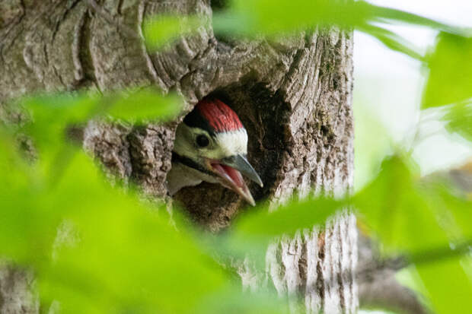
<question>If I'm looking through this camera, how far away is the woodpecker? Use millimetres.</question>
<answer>Approximately 425 millimeters.</answer>
